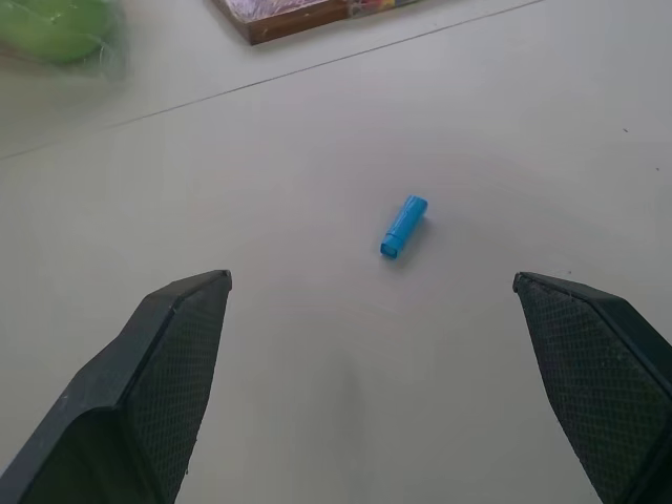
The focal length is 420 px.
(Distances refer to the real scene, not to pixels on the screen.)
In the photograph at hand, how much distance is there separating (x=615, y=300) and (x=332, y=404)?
0.090 meters

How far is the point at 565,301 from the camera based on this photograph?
0.081 m

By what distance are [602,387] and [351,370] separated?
0.088 m

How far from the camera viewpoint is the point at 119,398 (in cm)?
5.5

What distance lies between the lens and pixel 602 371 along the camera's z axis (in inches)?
2.73

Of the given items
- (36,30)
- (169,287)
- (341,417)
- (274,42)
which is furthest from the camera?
(274,42)

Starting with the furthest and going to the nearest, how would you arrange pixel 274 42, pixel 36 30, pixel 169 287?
pixel 274 42
pixel 36 30
pixel 169 287

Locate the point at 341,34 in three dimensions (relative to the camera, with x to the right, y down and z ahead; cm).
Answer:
(0.4, -15.3, 28.7)

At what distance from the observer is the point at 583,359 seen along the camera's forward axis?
0.245 ft

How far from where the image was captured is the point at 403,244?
0.182m

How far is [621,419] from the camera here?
0.212 feet

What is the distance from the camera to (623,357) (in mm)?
64

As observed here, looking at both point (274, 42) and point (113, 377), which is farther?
point (274, 42)

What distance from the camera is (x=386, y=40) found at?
283 millimetres

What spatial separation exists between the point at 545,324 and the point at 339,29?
26.9 cm

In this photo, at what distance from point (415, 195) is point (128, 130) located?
0.162 metres

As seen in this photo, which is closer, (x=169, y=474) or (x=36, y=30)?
(x=169, y=474)

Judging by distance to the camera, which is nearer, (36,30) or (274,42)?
(36,30)

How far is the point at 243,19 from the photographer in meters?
0.277

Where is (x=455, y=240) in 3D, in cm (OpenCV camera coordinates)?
(5.4, -0.5, 18.7)

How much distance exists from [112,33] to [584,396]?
0.333 metres

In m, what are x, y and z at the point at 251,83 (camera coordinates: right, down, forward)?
(-0.052, -0.105, 0.255)

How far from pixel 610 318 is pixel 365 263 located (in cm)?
11.5
